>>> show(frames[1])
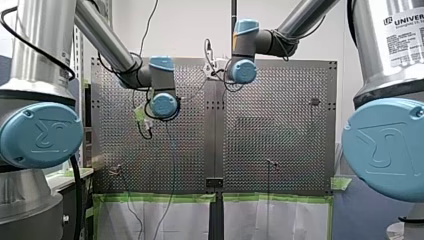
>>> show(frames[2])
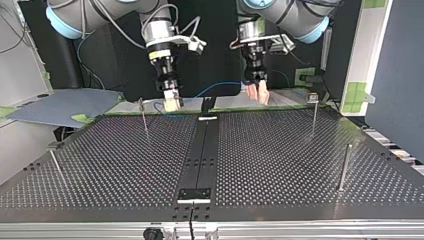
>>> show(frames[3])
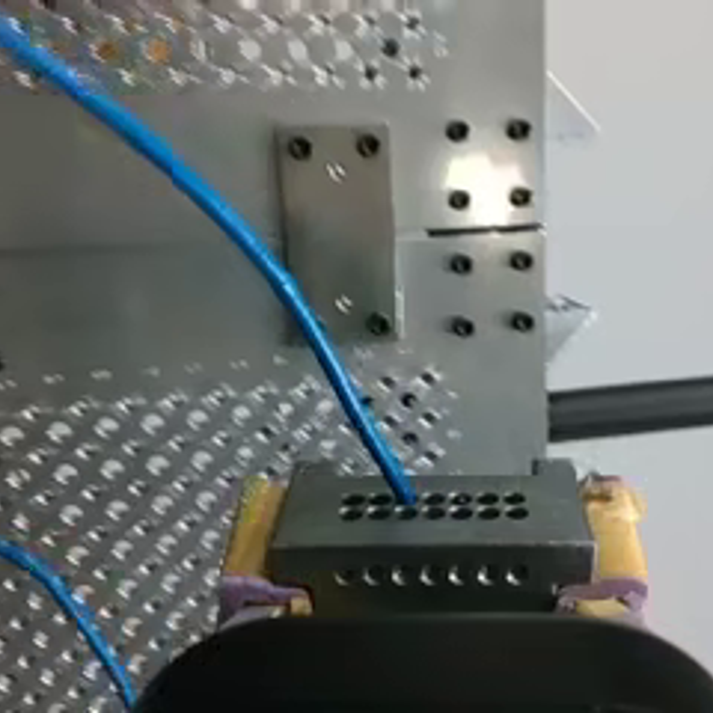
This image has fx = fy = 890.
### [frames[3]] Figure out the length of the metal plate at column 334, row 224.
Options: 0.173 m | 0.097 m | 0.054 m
0.097 m

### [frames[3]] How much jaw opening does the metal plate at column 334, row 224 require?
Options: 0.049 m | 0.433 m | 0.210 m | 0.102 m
0.049 m

